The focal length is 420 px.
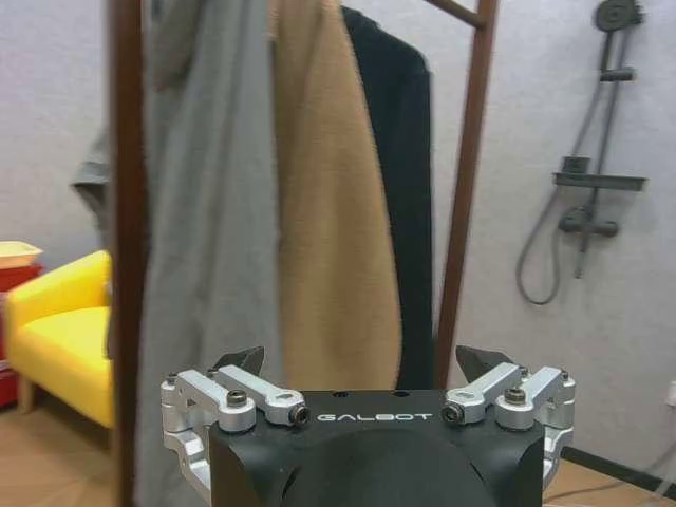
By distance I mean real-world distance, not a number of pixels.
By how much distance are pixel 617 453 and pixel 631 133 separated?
47.38 inches

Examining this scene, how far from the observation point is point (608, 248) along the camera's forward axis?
1.53 metres

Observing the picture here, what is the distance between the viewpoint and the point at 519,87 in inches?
63.67

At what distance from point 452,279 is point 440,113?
100.4 centimetres

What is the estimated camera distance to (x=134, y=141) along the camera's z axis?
29.9 centimetres

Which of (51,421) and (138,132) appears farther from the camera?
(51,421)

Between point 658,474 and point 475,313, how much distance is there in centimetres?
85.8

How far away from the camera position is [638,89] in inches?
56.48

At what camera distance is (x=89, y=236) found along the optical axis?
6.096 ft

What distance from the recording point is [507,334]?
1.74 m

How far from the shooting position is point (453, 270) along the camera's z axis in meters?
1.03

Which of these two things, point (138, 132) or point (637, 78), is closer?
point (138, 132)

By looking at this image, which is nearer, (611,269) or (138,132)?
(138,132)

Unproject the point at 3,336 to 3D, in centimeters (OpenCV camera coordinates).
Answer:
(-114.3, 26.3, 140.5)

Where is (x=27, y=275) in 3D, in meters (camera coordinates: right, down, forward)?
(-1.182, 0.060, 1.566)

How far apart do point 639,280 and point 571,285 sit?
0.22 metres

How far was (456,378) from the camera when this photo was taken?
1751mm

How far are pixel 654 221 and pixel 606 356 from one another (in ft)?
1.73

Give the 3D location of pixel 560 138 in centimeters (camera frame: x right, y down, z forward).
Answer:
(83.5, -45.6, 156.7)

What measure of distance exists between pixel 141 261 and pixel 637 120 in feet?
5.62

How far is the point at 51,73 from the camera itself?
1671mm
